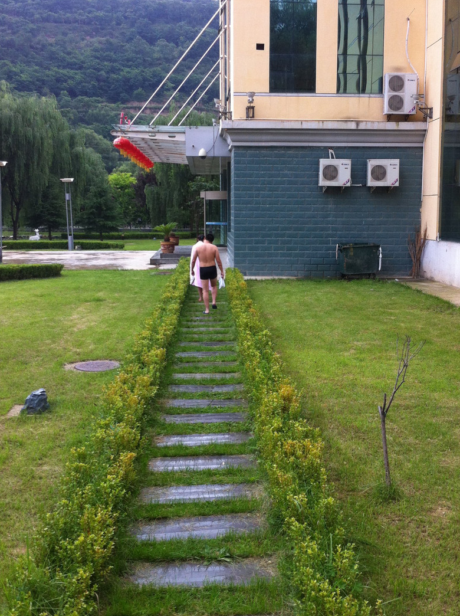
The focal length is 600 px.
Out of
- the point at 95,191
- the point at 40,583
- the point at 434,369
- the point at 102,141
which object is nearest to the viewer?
the point at 40,583

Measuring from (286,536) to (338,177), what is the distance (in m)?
12.0

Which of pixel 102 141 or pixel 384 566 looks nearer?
pixel 384 566

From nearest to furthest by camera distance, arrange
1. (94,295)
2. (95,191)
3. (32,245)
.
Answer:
(94,295)
(32,245)
(95,191)

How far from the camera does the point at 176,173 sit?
1363 inches

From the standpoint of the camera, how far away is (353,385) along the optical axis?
6.53 metres

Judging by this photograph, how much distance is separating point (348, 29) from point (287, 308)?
26.2ft

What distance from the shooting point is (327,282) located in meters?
14.4

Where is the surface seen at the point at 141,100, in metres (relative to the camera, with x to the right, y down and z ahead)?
(-8.87, -20.95, 59.90)

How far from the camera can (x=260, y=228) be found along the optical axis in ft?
49.4

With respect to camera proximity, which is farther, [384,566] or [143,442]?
[143,442]

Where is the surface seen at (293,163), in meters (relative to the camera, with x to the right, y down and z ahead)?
(1.60, -3.60, 14.73)

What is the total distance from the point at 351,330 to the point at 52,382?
4.57 meters

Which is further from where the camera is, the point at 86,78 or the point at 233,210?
the point at 86,78

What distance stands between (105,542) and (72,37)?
246 feet

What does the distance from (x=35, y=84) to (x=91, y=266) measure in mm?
43761

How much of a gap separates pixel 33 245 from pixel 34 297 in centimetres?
1746

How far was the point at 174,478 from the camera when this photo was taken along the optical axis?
15.3ft

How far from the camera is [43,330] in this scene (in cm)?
992

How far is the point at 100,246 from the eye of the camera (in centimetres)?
3137

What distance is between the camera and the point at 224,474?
15.5 feet

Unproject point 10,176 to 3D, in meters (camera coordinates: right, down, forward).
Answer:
(-11.30, -6.82, 31.18)

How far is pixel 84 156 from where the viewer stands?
35386 mm
